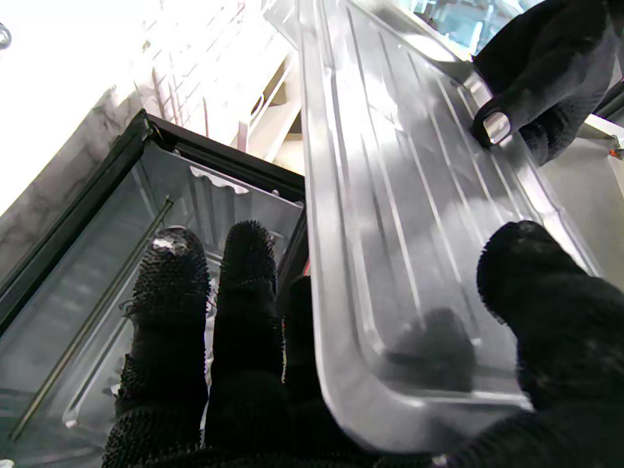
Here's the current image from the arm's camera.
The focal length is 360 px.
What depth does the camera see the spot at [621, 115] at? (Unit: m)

2.423

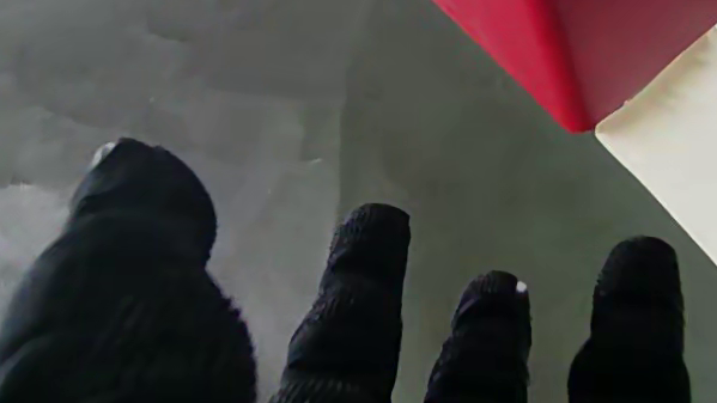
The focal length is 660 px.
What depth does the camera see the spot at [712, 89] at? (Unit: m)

0.549

